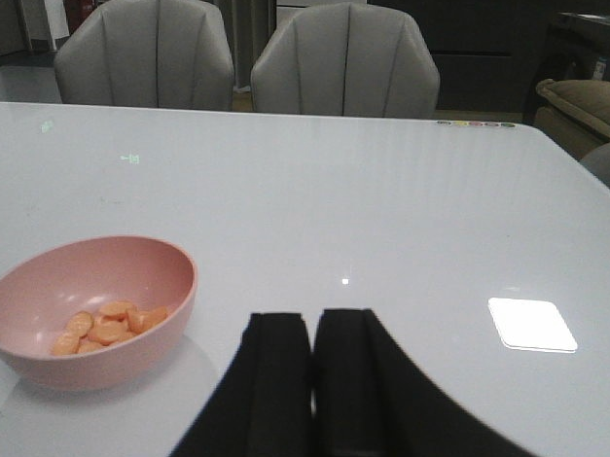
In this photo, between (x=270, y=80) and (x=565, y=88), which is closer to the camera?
(x=270, y=80)

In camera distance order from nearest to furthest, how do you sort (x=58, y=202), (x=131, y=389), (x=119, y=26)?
(x=131, y=389) < (x=58, y=202) < (x=119, y=26)

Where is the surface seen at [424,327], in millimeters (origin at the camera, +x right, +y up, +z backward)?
(94, -77, -379)

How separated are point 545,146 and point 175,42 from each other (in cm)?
97.8

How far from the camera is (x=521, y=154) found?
723mm

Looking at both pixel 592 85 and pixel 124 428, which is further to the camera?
pixel 592 85

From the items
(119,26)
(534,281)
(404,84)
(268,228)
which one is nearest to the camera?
(534,281)

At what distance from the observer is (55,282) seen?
0.352 meters

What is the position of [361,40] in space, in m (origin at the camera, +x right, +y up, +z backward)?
(0.145, 0.485, -1.229)

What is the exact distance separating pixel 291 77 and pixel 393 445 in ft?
4.020

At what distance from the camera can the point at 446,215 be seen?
0.545 m

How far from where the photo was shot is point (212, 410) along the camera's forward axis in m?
0.083

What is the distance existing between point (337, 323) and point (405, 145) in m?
0.668

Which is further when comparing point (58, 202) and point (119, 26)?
point (119, 26)

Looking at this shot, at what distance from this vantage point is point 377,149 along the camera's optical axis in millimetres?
733

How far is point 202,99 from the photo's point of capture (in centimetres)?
127.8

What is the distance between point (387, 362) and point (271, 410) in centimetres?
2.5

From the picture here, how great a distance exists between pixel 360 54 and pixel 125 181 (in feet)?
2.715

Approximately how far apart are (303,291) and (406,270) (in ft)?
0.333

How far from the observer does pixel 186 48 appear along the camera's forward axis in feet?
4.207

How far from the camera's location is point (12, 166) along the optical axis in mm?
639

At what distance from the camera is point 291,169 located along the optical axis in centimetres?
65.2

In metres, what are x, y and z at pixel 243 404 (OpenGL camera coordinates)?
(-0.011, -0.031, -0.085)
